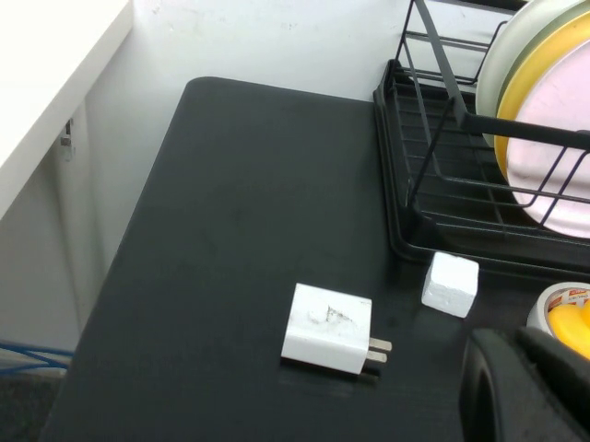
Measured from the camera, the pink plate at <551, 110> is 462 mm away.
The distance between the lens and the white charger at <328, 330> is 352 mm.
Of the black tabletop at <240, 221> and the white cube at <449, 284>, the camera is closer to the white cube.
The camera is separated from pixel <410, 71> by 692 mm.
